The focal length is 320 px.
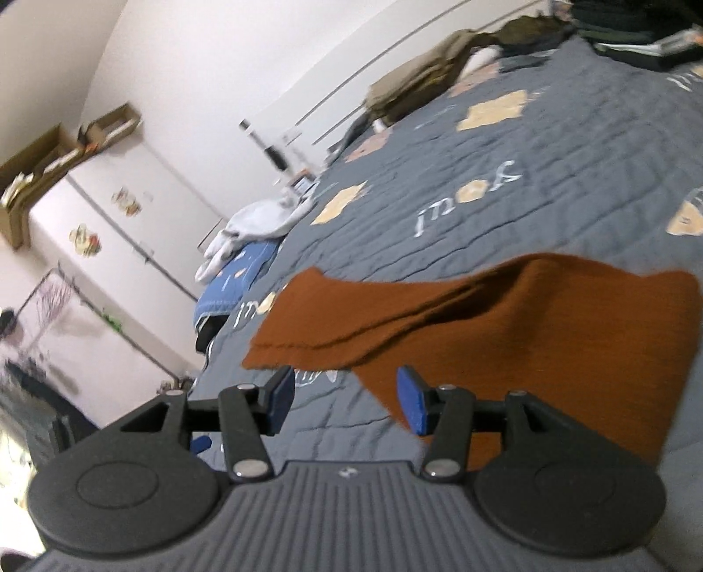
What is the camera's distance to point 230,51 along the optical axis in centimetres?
148.7

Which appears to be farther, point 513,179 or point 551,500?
point 513,179

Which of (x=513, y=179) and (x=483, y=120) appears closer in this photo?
(x=513, y=179)

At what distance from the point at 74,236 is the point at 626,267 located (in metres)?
2.409

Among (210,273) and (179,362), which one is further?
(179,362)

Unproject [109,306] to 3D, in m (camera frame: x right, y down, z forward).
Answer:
(-1.558, 0.075, 1.717)

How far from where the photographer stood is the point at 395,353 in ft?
1.041

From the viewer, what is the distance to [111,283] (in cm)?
166.7

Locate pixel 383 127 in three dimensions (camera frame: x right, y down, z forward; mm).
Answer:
(160, -748, 1322)

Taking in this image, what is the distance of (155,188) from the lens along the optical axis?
208.5cm

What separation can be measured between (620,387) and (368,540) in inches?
8.00

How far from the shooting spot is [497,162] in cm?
47.4

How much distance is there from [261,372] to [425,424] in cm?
50.9

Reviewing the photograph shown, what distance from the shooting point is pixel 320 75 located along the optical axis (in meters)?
1.485

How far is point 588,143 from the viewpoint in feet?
1.074

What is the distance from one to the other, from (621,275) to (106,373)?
259.2cm

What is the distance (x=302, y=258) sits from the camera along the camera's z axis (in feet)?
2.675

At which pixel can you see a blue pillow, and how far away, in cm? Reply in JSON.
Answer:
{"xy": [237, 277], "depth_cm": 111.1}
